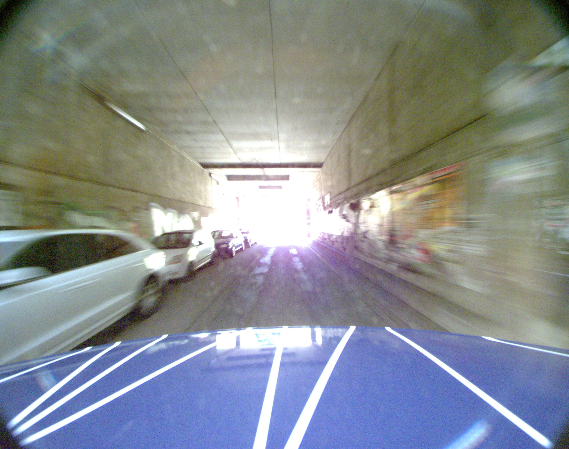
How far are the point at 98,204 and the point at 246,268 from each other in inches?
189

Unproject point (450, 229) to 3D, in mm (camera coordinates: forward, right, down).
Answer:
(2735, 2256, 36)

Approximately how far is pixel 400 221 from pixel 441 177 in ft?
4.01

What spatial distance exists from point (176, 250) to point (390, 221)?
5.85 metres

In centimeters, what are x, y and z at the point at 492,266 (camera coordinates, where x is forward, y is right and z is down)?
(220, 227, 44)

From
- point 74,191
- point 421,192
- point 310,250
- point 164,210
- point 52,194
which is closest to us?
point 421,192

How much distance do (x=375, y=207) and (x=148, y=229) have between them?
753cm

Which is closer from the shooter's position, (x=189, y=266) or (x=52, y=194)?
(x=52, y=194)

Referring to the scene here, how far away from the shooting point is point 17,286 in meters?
1.95

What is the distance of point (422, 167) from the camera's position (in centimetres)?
328

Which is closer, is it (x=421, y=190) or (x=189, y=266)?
(x=421, y=190)

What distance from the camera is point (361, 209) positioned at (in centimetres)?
587

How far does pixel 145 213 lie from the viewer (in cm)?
709

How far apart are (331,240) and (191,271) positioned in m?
6.46

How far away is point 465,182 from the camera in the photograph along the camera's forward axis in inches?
98.6

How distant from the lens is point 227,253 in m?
9.55

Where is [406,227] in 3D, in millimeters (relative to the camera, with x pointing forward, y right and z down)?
(3753, 2269, 18)

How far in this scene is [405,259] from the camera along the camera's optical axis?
380cm

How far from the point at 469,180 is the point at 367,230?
3.13 metres

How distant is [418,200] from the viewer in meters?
3.36

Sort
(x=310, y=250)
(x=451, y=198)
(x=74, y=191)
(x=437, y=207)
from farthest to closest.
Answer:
(x=310, y=250), (x=74, y=191), (x=437, y=207), (x=451, y=198)

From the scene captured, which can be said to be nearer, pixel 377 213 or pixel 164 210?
pixel 377 213

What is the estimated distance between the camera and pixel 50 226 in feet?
13.6
